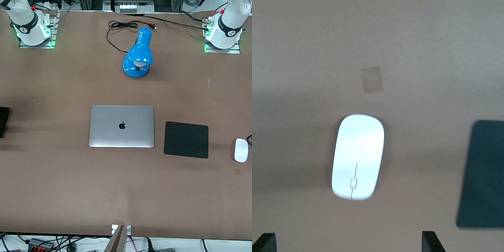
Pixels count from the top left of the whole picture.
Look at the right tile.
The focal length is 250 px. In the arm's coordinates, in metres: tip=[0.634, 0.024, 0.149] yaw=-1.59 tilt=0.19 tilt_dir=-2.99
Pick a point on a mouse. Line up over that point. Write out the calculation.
Mouse: pixel (358, 156)
Going straight down, the gripper lands at: (353, 158)
Offset right in the picture ≈ 0.007 m
Offset up in the picture ≈ 0.002 m
Picture right, in the arm's axes = (cos(yaw), sin(yaw)) = (cos(-1.59), sin(-1.59)) = (-0.019, -1.000)
Picture up, in the arm's axes = (-sin(yaw), cos(yaw)) = (1.000, -0.019)
Move = offset right × picture right + offset up × picture up = 0.007 × (-0.019, -1.000) + 0.002 × (1.000, -0.019) = (0.002, -0.007) m
Goal = tip + move = (0.634, 0.024) + (0.002, -0.007) = (0.636, 0.017) m
Distance to move = √(0.002² + (-0.007)²) = 0.007 m
Lined up already (within 0.02 m)? 0.007 < 0.02, so yes
